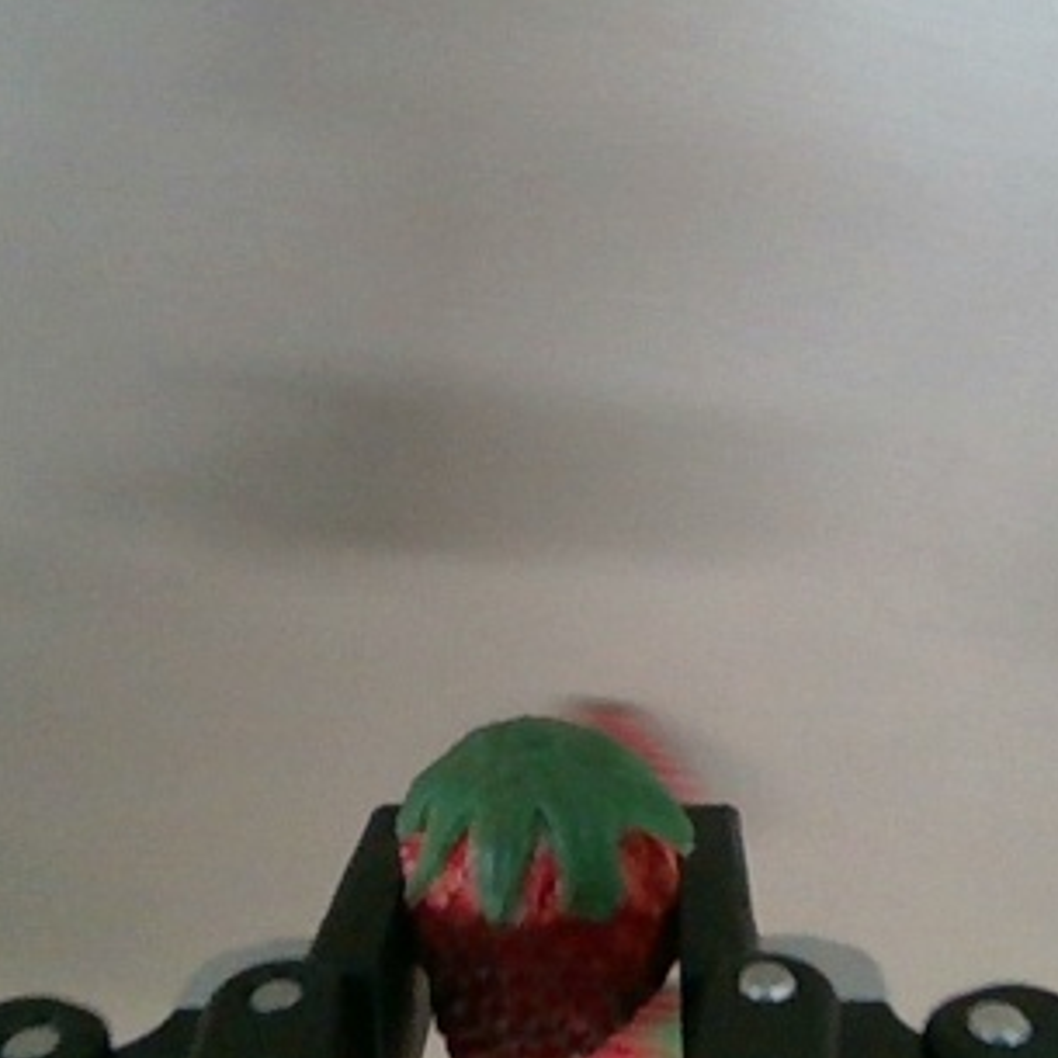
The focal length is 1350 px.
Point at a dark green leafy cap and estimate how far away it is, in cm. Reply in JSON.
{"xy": [522, 782], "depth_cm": 14.1}
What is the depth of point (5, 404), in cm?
28.1
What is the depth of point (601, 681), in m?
0.295
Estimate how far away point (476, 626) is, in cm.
29.2
